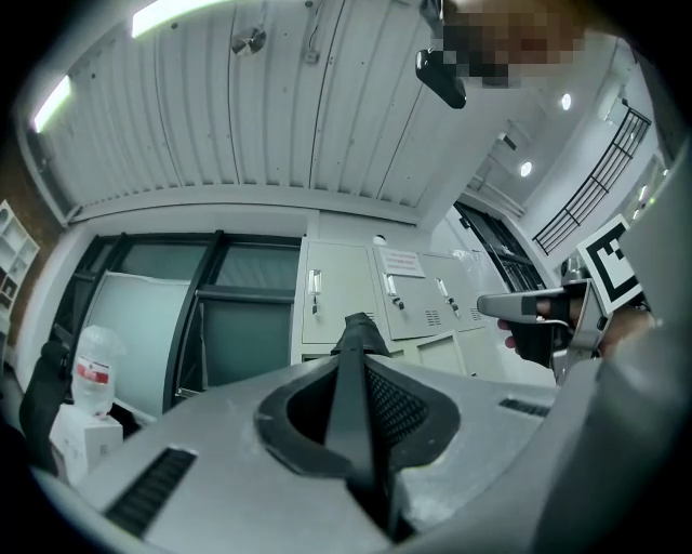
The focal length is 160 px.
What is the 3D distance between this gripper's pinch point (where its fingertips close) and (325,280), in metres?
0.497

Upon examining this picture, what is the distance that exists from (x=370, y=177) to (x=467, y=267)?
1214 mm

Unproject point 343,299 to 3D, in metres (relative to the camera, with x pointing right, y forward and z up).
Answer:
(-0.015, 0.572, -0.082)

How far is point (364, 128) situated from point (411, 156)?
1.695ft

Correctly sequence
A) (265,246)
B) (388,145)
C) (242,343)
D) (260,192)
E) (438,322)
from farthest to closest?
1. (265,246)
2. (260,192)
3. (388,145)
4. (242,343)
5. (438,322)

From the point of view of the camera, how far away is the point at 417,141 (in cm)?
116.8

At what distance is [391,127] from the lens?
3.531 ft

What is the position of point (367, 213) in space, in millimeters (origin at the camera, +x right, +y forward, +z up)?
(201, 1612, 641)

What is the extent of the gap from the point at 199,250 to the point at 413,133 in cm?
240.3

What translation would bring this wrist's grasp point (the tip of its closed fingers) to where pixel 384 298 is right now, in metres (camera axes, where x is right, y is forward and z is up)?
(0.131, 0.496, -0.030)

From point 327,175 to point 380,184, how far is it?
0.545 metres

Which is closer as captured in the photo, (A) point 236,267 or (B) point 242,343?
(B) point 242,343

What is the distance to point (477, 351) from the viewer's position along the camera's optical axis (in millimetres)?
562

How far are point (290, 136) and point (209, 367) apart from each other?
195.1cm

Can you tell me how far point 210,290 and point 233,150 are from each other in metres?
1.237

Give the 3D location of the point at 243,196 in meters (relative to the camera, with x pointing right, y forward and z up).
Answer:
(-0.987, 1.316, 0.760)

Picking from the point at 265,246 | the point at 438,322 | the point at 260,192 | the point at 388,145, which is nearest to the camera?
the point at 438,322

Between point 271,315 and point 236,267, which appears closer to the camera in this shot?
point 271,315

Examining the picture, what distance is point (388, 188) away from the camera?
1.587m

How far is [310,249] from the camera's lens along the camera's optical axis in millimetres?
664

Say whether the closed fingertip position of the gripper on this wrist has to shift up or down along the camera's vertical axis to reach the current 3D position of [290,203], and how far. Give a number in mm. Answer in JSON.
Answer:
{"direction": "up", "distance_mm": 720}

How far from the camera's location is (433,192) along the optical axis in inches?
58.48

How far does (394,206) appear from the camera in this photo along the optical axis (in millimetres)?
1698

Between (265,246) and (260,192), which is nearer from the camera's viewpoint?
(260,192)

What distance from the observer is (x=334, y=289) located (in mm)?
586

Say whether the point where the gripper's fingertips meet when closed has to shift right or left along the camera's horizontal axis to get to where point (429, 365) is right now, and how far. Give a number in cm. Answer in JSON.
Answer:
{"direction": "right", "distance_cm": 20.0}

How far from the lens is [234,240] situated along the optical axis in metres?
1.542
